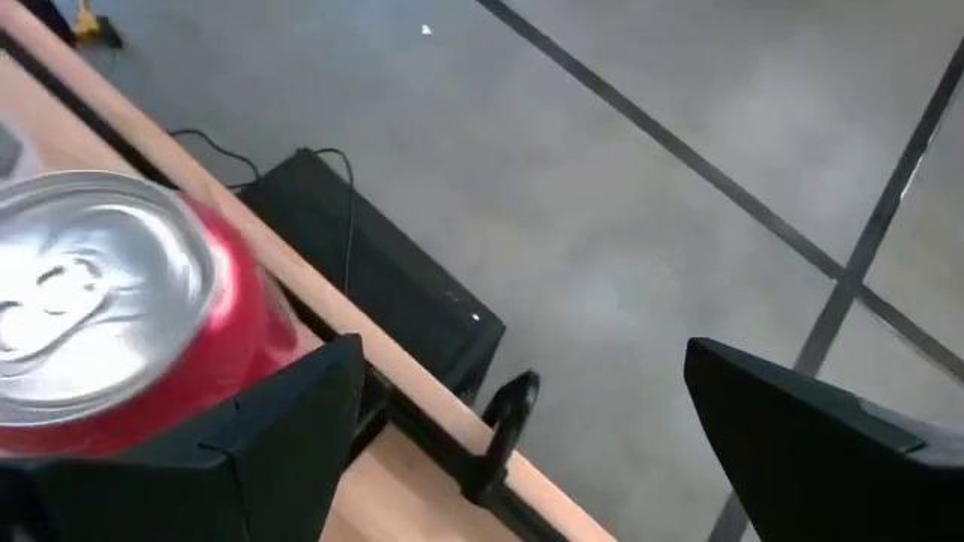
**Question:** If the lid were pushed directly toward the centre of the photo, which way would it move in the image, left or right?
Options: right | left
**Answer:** right

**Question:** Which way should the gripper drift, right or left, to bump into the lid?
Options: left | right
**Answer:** left

